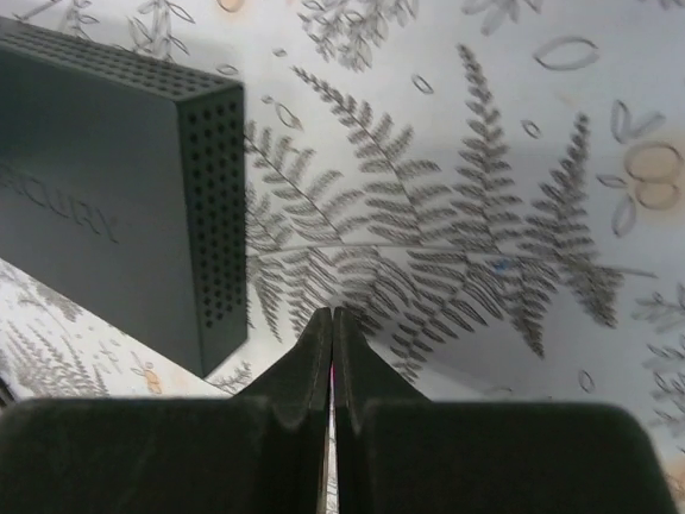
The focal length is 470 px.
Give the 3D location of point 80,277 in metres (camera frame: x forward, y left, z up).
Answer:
(0.177, 0.101, -0.008)

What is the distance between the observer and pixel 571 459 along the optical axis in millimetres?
31

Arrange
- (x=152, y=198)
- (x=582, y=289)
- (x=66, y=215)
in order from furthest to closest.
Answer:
(x=66, y=215)
(x=152, y=198)
(x=582, y=289)

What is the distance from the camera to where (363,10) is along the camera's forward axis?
0.342 feet

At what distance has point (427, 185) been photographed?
0.381 ft

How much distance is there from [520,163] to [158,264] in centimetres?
10.8

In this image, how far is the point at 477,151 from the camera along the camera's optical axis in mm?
106

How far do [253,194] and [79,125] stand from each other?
0.053m

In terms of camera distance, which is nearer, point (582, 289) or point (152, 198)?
point (582, 289)

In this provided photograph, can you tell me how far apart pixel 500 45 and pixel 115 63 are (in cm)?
10.6

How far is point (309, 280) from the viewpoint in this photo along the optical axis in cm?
15.2

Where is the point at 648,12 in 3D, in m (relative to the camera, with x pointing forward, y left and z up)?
(0.080, -0.053, 0.042)

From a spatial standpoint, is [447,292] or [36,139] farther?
[36,139]

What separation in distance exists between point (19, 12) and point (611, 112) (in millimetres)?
192

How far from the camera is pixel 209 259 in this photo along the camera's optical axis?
0.473 feet

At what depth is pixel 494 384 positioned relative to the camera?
0.438ft

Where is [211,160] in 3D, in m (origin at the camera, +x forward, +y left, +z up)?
(0.130, 0.037, 0.027)

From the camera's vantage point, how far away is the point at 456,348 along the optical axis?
134 millimetres

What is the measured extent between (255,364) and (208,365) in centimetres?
2.8

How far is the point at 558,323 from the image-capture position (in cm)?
11.5

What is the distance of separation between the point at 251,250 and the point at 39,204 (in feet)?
0.265

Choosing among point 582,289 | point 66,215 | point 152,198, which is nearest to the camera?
point 582,289
